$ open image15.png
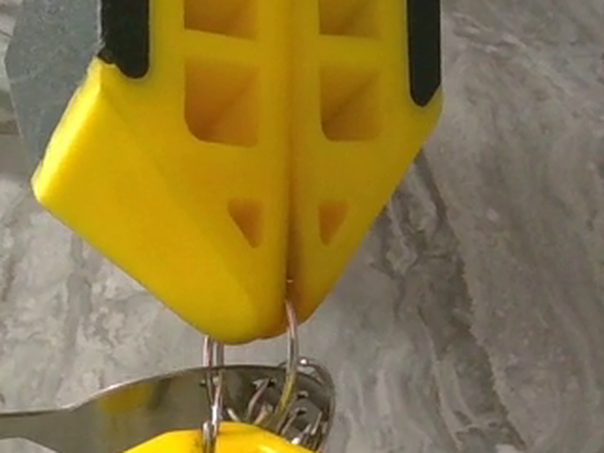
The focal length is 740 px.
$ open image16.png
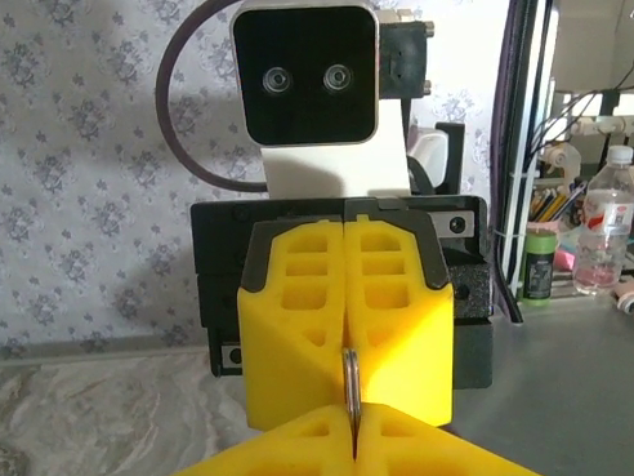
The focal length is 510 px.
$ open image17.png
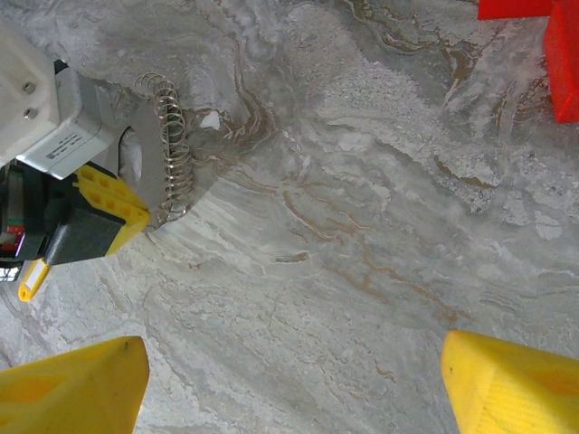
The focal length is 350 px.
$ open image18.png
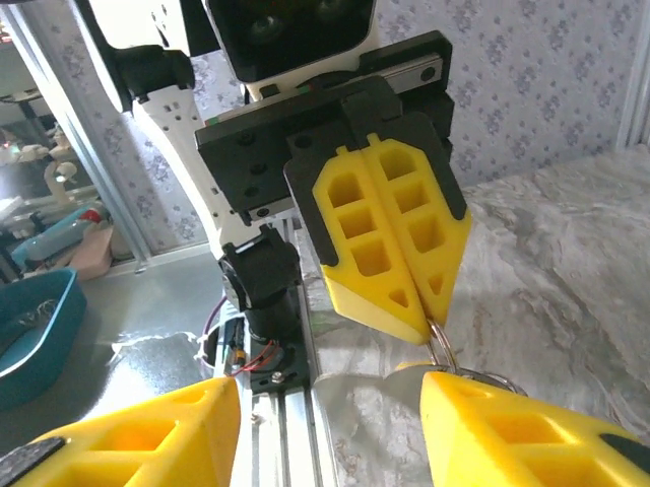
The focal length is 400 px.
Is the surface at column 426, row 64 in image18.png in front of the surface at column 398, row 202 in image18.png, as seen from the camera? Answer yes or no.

no

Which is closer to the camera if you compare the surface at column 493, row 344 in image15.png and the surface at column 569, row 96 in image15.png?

the surface at column 493, row 344 in image15.png

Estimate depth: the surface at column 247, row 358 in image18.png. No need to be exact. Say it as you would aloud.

fifty-one centimetres

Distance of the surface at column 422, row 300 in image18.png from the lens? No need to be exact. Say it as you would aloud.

twelve centimetres

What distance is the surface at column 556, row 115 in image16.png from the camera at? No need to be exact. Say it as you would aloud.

sixty-four centimetres

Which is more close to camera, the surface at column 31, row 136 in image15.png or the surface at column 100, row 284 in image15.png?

the surface at column 31, row 136 in image15.png

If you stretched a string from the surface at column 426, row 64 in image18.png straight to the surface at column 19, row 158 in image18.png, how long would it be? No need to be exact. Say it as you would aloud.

one hundred twenty-three centimetres

